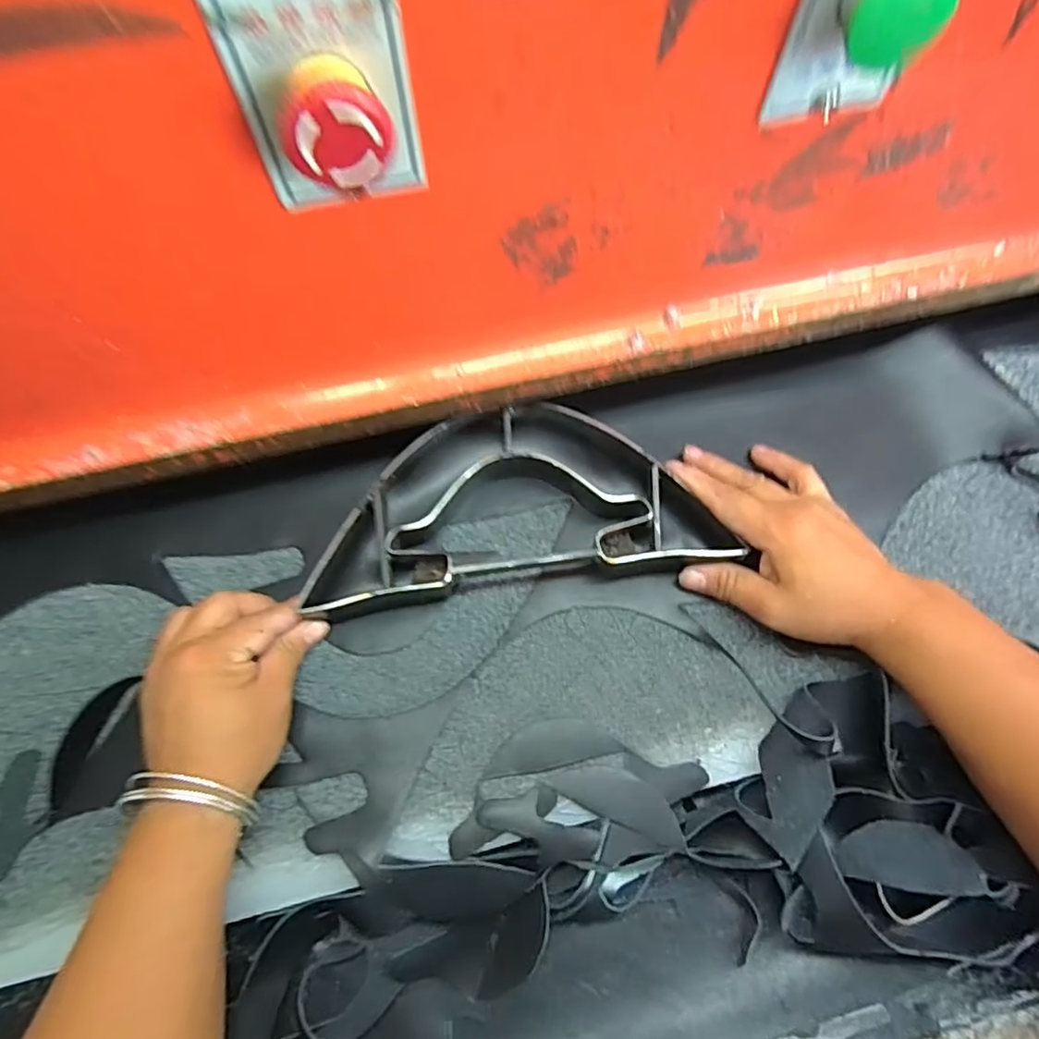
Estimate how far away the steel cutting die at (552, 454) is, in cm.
40.7
